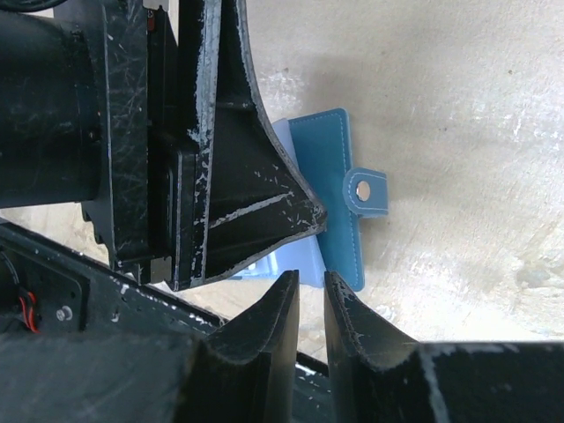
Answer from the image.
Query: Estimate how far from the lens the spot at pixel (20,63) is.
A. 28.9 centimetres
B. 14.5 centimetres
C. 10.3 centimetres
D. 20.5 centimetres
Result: C
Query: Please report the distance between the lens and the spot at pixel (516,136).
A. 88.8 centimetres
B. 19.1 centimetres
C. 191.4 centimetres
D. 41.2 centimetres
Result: B
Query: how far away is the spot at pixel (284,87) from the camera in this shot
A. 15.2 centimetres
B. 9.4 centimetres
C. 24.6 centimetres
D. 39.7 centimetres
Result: C
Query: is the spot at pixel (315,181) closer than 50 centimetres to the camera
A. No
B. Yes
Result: B
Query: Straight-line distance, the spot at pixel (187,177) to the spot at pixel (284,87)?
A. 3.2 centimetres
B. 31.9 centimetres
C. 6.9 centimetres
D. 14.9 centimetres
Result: D
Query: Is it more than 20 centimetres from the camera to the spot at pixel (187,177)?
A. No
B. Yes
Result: A
